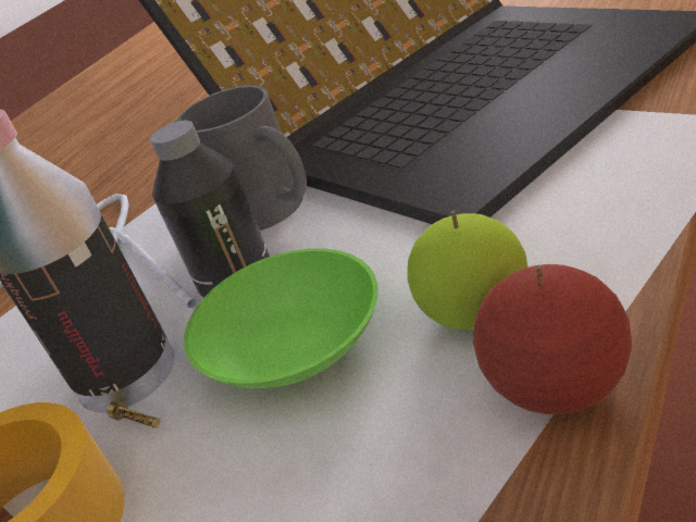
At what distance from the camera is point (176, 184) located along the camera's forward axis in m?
0.493

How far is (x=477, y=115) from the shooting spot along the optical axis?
636 millimetres

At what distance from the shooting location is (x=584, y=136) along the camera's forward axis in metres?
0.582

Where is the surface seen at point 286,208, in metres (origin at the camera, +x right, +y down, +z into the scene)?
(-0.049, -0.042, 0.607)

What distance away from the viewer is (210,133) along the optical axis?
55.7 cm

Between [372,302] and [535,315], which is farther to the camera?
[372,302]

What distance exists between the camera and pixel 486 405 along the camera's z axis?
1.305 ft

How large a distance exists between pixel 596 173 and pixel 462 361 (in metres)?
0.197

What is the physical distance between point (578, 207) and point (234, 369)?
24.9 centimetres

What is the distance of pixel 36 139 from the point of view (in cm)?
94.2

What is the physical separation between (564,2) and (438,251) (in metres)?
0.515

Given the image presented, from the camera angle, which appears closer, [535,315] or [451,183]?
[535,315]

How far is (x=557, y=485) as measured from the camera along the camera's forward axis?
0.349 meters

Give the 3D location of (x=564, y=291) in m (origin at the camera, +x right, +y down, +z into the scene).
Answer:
(0.098, 0.014, 0.351)

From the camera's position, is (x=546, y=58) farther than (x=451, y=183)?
Yes

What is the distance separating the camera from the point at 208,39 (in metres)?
0.677

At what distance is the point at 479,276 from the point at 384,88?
373mm
